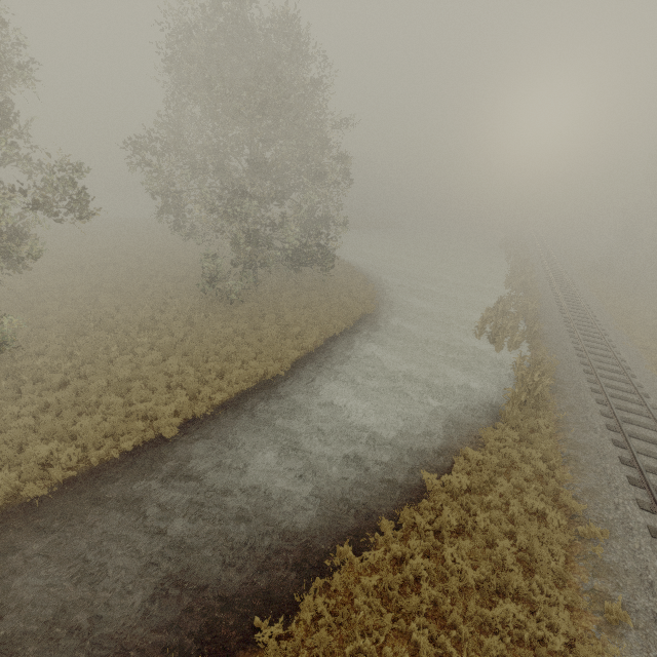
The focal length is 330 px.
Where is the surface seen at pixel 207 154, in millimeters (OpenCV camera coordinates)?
(-8199, -11827, 22328)

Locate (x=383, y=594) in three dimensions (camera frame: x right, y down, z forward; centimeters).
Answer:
(135, 654, 806)

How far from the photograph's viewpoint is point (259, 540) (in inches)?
357

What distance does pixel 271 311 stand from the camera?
22.1 m

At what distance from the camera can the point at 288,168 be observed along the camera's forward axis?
24.1 m

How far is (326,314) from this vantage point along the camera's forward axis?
22.5m

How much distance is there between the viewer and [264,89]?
57.8ft

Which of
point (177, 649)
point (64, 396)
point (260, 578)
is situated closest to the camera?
point (177, 649)

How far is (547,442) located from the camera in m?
12.9

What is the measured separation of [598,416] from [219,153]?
2683 cm

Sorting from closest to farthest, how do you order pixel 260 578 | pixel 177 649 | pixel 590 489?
pixel 177 649, pixel 260 578, pixel 590 489

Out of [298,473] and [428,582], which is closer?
[428,582]

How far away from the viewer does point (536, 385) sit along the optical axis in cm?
1468

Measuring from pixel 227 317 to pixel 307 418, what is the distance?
9.56 m

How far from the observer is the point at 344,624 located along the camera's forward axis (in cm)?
747

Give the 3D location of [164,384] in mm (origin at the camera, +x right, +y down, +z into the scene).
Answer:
(-7103, 2427, 14250)

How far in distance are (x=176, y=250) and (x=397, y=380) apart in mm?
28652

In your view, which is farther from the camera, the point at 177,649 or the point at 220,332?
the point at 220,332

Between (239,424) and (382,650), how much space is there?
819 cm

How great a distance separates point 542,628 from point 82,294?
1087 inches

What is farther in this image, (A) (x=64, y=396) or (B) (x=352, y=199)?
(B) (x=352, y=199)
